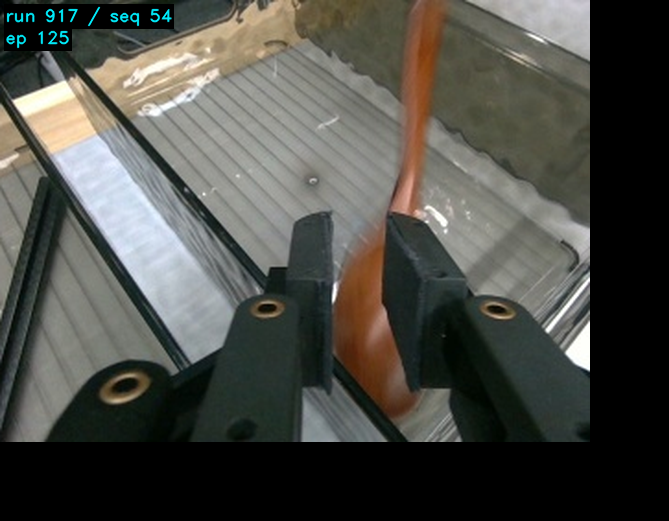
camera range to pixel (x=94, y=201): 0.222 m
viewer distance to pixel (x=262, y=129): 0.252 m
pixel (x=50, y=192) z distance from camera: 0.220 m
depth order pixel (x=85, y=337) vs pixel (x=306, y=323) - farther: pixel (x=85, y=337)
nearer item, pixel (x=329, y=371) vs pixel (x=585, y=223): pixel (x=329, y=371)
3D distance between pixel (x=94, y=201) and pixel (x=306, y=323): 0.184 m
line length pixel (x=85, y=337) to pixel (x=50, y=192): 0.087 m
